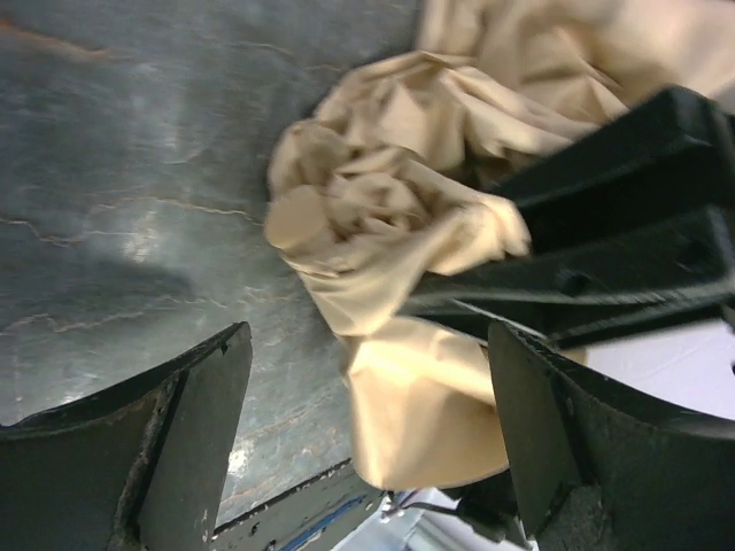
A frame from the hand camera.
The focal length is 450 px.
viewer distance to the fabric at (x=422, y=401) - 20 cm
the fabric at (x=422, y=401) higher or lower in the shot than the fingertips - lower
